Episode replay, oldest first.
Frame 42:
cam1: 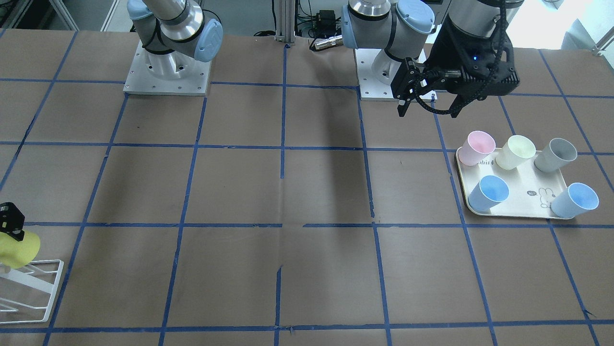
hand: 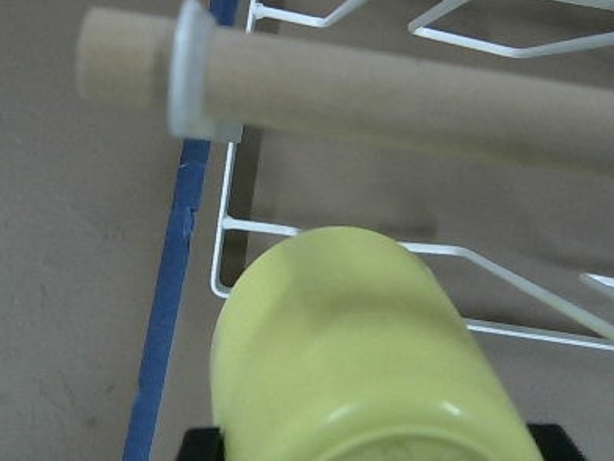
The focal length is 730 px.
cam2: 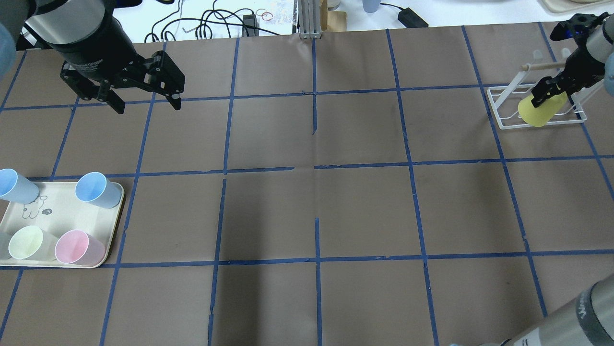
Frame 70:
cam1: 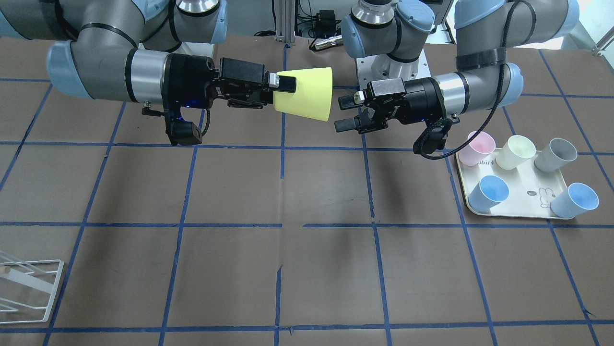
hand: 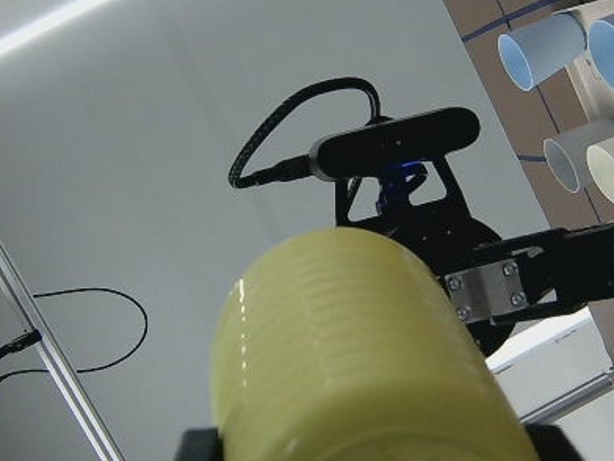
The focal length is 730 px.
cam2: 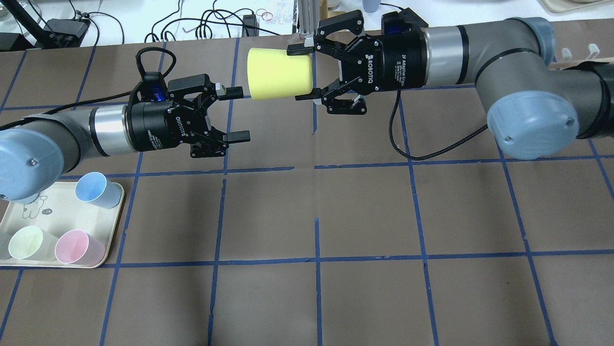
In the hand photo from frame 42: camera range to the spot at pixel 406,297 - 0.155 m
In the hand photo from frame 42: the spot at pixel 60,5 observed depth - 0.268 m
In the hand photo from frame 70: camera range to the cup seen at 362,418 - 0.117 m
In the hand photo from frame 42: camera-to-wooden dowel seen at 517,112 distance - 0.101 m
